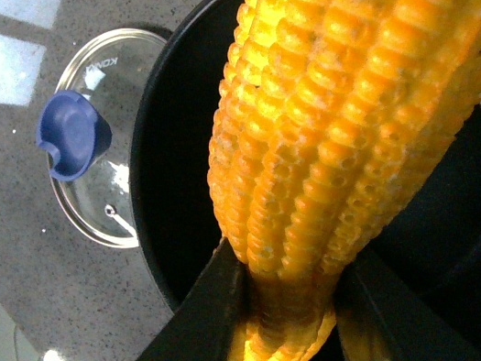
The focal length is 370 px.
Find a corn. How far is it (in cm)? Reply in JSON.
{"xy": [378, 28], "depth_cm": 5.7}
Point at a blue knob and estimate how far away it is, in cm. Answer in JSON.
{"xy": [72, 132], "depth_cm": 23.4}
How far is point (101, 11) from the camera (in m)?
0.32
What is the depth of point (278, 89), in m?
0.07
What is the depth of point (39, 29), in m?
0.36
